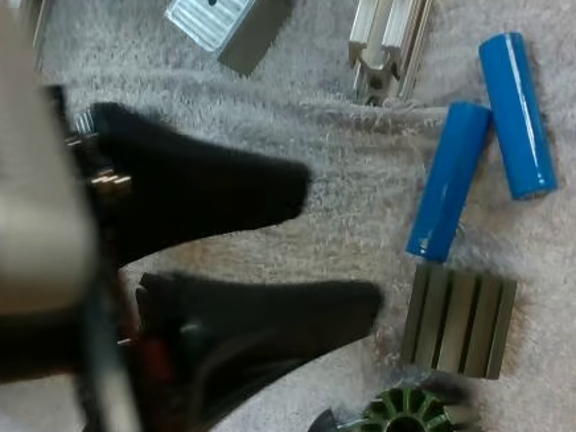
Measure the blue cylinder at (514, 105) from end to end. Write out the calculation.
True size ~ 6.6 cm
Endpoints: (498, 36), (536, 195)
Size in the image = sqrt((536 - 498)**2 + (195 - 36)**2) = 163 px
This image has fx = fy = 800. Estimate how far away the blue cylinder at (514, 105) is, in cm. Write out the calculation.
Depth = focal length * true size / size in the image = 800 * 6.6 / 163 = 32.4 cm
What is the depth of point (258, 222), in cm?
27.8
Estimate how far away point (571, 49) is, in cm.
32.7
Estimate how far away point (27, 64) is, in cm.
16.6
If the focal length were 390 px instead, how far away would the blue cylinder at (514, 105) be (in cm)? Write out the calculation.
Depth = focal length * true size / size in the image = 390 * 6.6 / 163 = 15.8 cm
